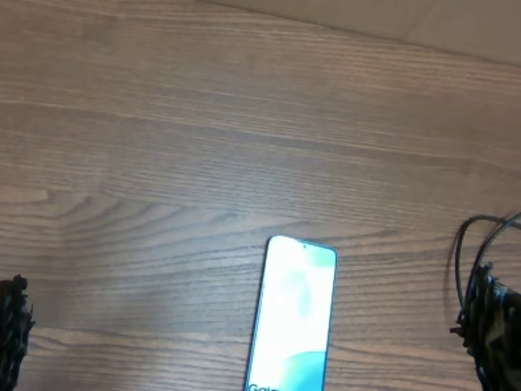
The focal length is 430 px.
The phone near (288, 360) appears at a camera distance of 40.7 cm.
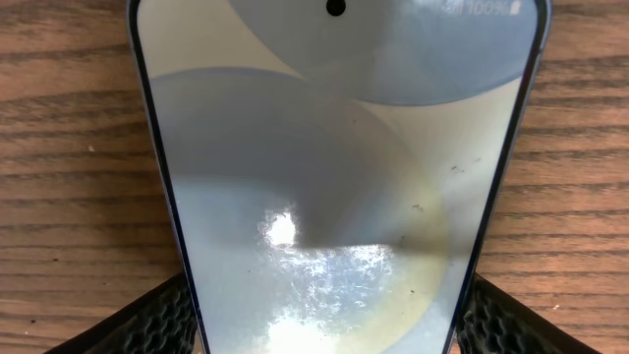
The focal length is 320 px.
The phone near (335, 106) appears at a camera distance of 6.6 cm.
